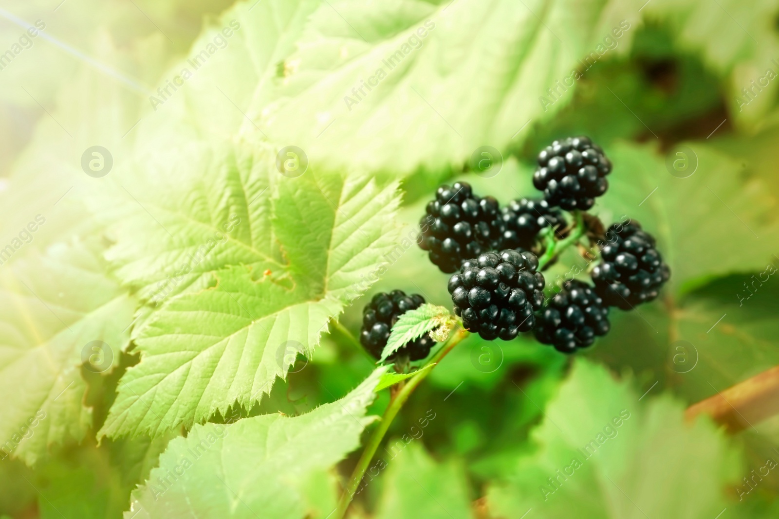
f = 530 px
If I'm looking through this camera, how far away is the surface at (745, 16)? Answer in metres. Depth: 0.118 metres.
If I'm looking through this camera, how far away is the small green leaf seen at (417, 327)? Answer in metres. Depth: 0.109 metres.
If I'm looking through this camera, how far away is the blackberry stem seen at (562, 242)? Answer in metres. Depth: 0.127 metres.
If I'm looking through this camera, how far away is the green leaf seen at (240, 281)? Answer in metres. Depth: 0.130 metres.
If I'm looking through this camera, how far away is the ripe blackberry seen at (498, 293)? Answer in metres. Depth: 0.106 metres.
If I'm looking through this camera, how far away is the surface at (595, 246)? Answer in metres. Depth: 0.133 metres.
